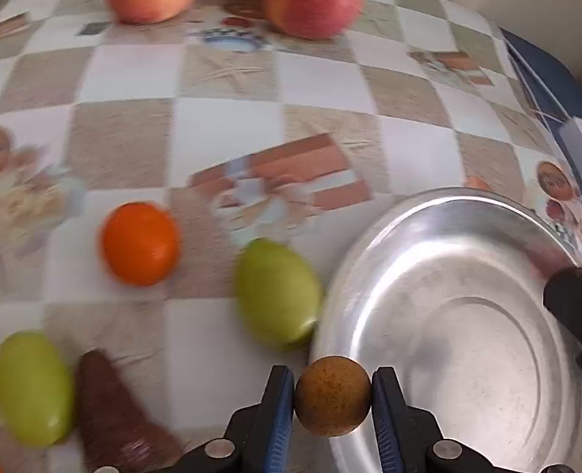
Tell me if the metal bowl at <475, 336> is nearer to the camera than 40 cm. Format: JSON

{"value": true}

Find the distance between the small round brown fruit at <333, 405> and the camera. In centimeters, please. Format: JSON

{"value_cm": 10.4}

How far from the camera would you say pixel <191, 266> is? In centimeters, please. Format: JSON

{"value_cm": 18.5}

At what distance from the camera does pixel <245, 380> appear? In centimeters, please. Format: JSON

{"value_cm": 16.9}

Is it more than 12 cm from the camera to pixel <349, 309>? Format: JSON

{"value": true}

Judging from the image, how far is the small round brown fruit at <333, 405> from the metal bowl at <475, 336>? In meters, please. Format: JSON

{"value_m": 0.144}

